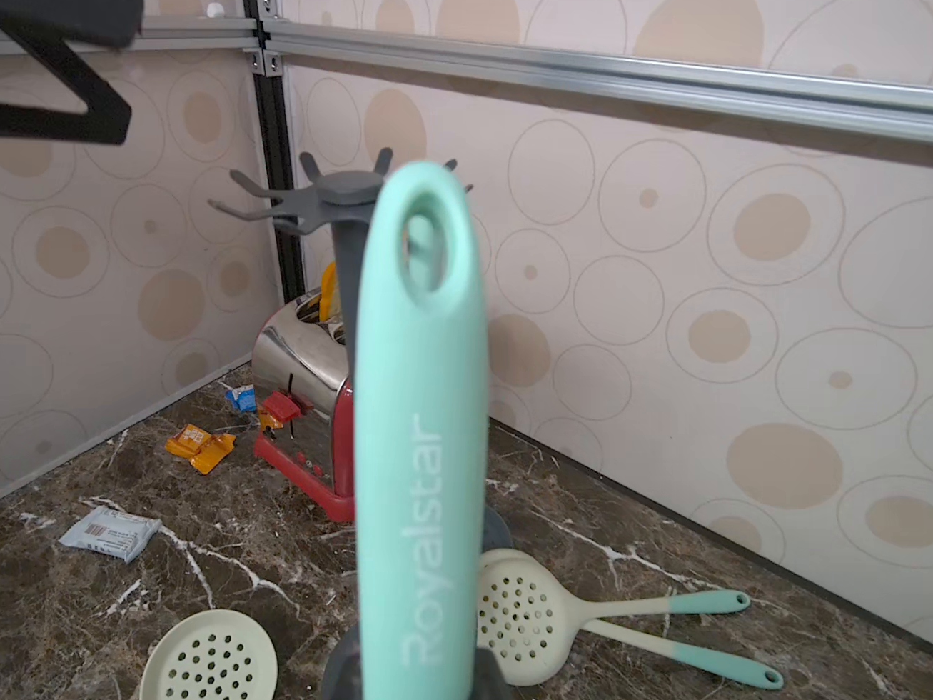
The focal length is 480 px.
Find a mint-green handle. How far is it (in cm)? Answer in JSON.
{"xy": [422, 309], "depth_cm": 7.0}
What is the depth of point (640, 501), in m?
0.623
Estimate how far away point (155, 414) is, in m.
0.684
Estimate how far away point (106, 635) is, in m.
0.455
